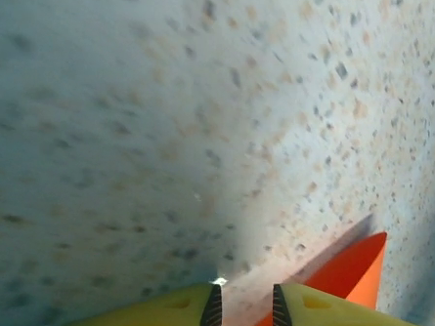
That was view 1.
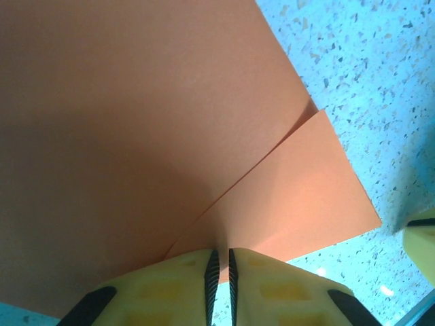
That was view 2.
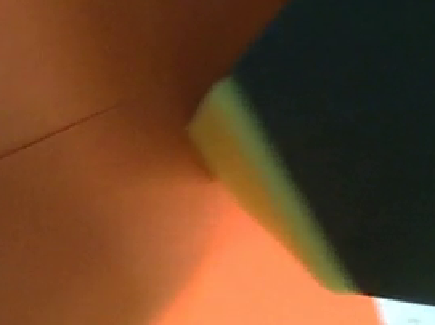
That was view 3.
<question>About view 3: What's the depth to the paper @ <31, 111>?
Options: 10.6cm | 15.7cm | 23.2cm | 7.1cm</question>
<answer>10.6cm</answer>
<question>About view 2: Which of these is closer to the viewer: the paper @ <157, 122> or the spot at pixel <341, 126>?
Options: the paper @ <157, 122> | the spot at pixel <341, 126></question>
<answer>the paper @ <157, 122></answer>
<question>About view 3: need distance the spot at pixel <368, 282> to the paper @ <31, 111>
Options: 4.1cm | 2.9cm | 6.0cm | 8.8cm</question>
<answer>6.0cm</answer>
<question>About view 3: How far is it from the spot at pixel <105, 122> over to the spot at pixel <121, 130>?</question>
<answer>0.3cm</answer>
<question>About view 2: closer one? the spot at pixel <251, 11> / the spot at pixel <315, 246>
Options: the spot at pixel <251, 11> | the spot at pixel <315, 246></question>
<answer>the spot at pixel <251, 11></answer>
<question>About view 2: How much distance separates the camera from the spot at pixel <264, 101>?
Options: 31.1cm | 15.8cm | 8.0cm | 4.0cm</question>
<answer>8.0cm</answer>
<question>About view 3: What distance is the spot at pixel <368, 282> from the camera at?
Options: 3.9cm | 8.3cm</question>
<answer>8.3cm</answer>
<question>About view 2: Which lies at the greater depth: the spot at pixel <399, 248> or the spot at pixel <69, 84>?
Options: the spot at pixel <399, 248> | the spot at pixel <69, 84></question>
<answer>the spot at pixel <399, 248></answer>
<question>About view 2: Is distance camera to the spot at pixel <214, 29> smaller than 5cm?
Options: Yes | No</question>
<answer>No</answer>
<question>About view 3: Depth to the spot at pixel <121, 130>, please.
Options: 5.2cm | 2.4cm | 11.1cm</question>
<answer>11.1cm</answer>
